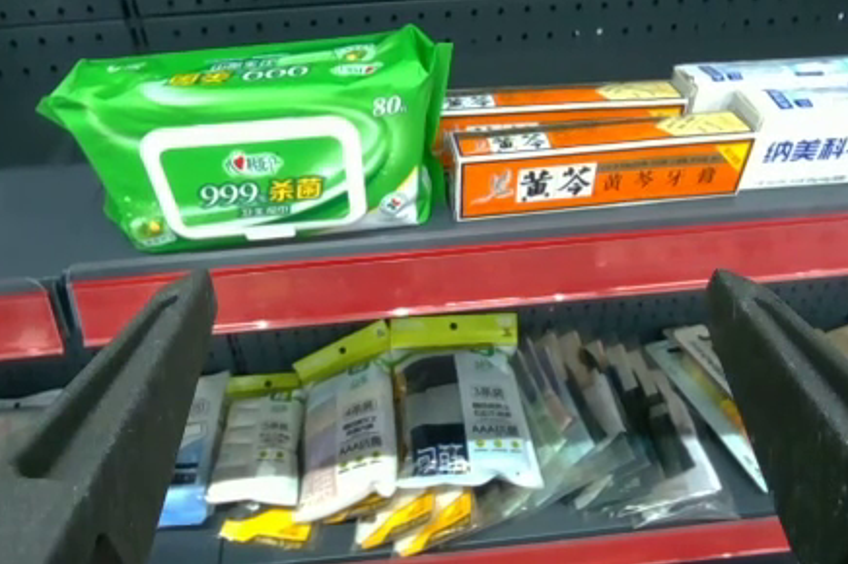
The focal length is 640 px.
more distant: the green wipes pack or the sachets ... sachets
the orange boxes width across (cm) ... 5
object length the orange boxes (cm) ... 20
